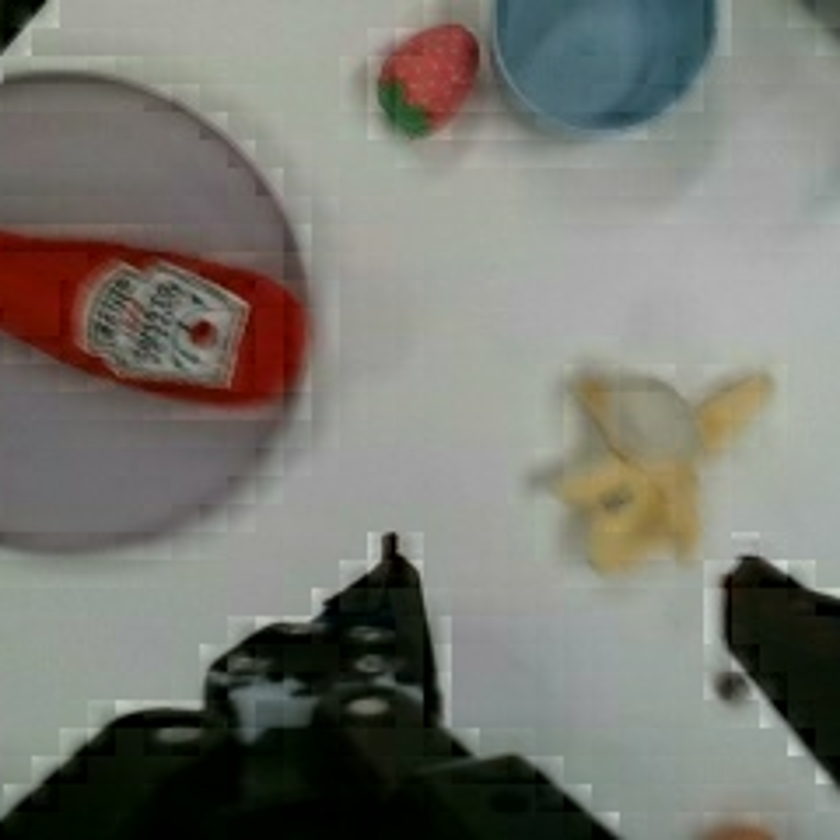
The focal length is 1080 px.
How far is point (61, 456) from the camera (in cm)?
56.2
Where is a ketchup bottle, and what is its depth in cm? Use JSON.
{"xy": [99, 320], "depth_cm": 53.0}
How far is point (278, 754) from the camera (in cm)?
11.1
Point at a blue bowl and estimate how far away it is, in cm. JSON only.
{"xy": [607, 54], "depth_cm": 56.0}
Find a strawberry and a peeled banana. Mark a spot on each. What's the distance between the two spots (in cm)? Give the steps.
Strawberry: pixel (425, 82), depth ≈ 55.1 cm
Peeled banana: pixel (652, 460), depth ≈ 56.3 cm
Gap in the image plane ≈ 22.7 cm
Depth gap = 56.3 - 55.1 = 1.2 cm
Total distance = sqrt(gap in the image plane^2 + depth gap^2) = sqrt(22.7^2 + 1.2^2) = 22.7 cm
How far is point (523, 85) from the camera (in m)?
0.556
